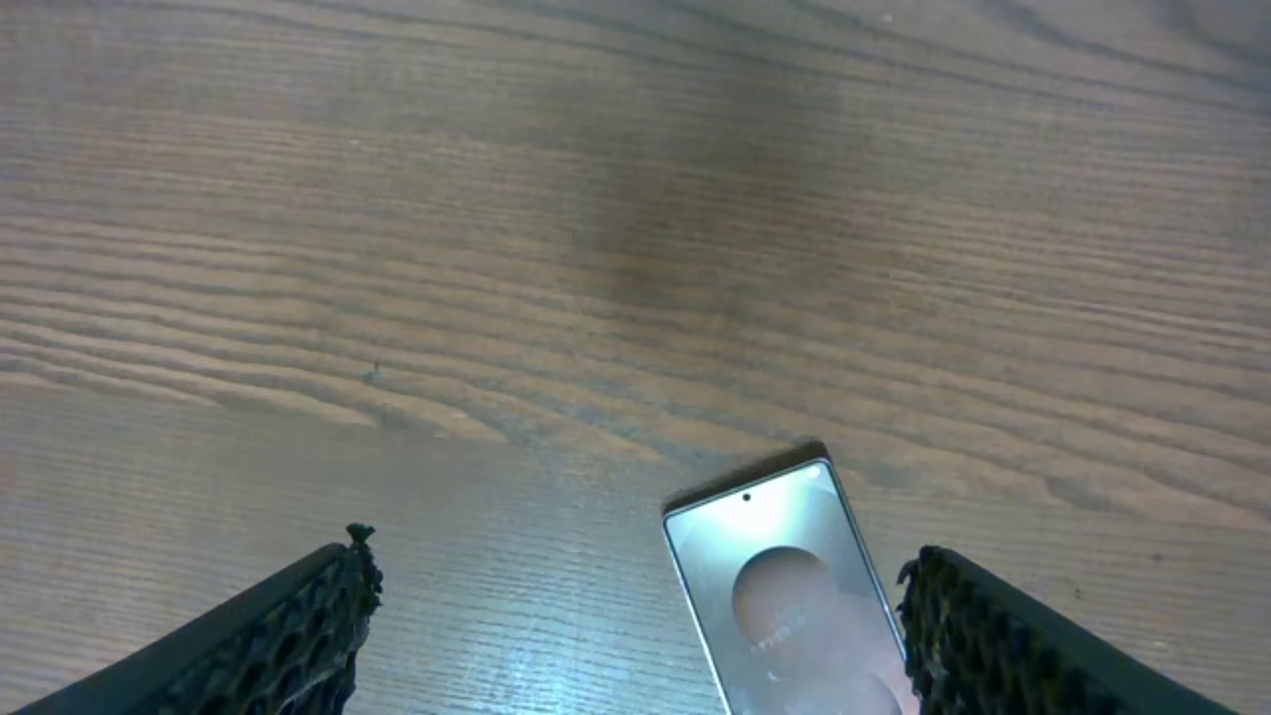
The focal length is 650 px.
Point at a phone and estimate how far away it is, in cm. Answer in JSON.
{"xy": [783, 588], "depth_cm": 27.2}
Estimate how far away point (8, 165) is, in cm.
32.0
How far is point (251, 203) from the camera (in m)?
0.31
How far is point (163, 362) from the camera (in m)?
0.30
